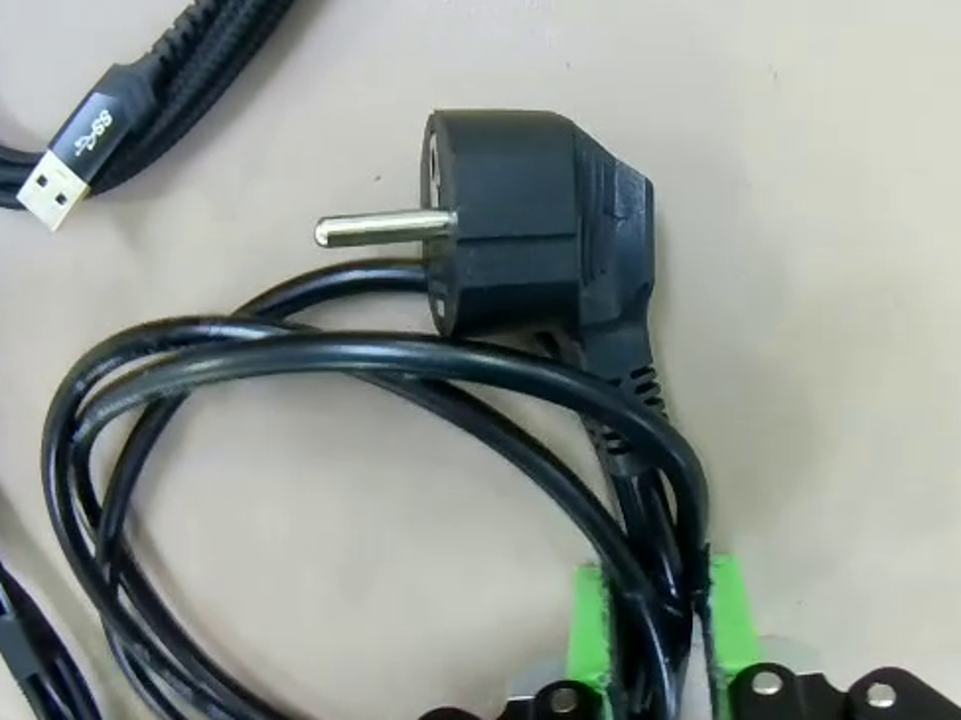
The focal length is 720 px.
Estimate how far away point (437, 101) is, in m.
0.124
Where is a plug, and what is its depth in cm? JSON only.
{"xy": [535, 223], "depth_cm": 10.4}
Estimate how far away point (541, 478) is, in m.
0.141
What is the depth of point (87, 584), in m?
0.153
